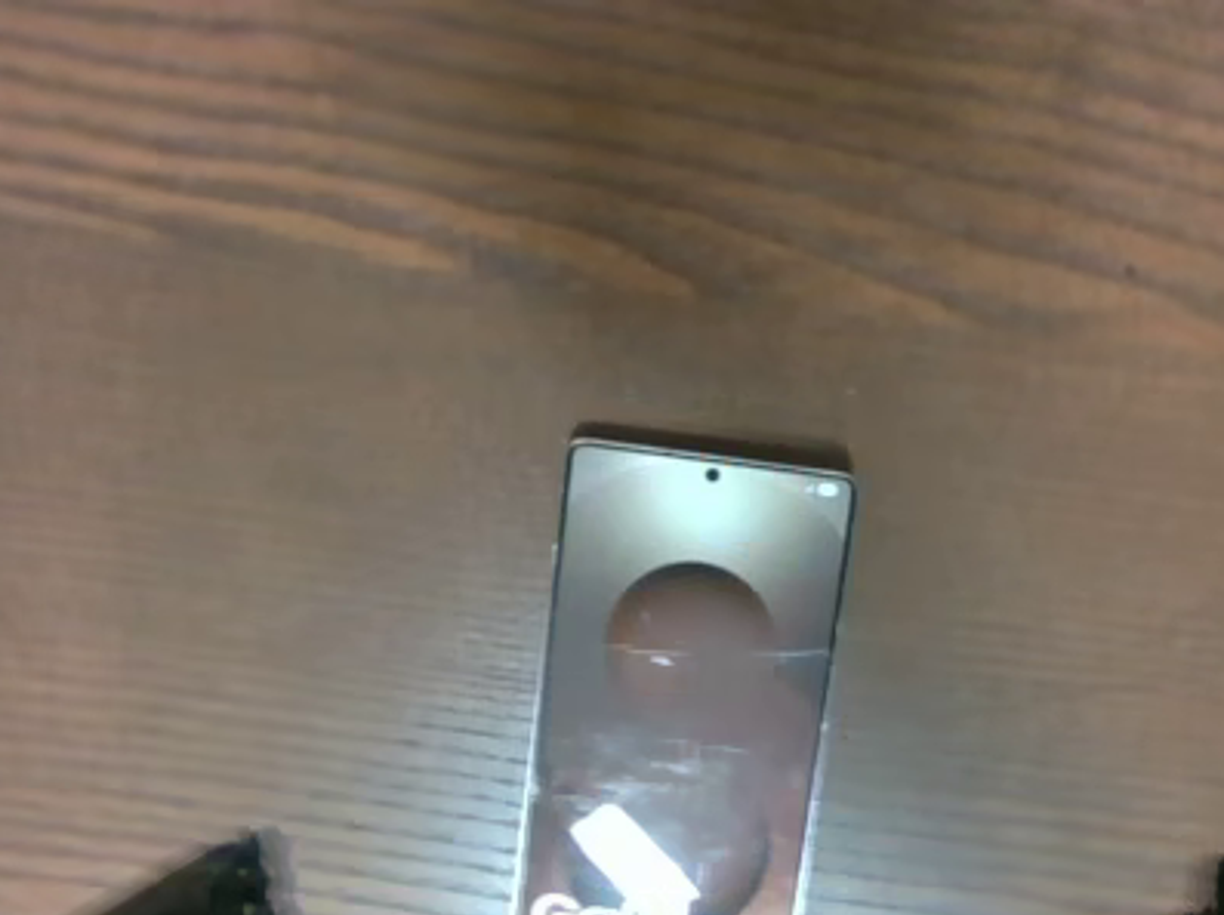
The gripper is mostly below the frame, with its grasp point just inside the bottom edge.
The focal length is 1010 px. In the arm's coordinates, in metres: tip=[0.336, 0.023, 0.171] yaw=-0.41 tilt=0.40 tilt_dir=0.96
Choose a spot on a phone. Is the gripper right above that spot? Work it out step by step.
Phone: at (704, 537)
Where the gripper would land: (697, 636)
Offset right in the image ≈ 0.001 m
Offset up in the image ≈ 0.027 m
Image right, in the arm's axes = (cos(yaw), sin(yaw)) = (cos(-0.41), sin(-0.41)) = (0.917, -0.399)
Image up, in the arm's axes = (-sin(yaw), cos(yaw)) = (0.399, 0.917)
Move = offset right × image right + offset up × image up = 0.001 × (0.917, -0.399) + 0.027 × (0.399, 0.917) = (0.012, 0.024) m
Target = tip + move = (0.336, 0.023) + (0.012, 0.024) = (0.348, 0.047) m
Distance to move = √(0.012² + 0.024²) = 0.027 m
Lined up (within 0.02 m)? 0.027 ≥ 0.02, so no
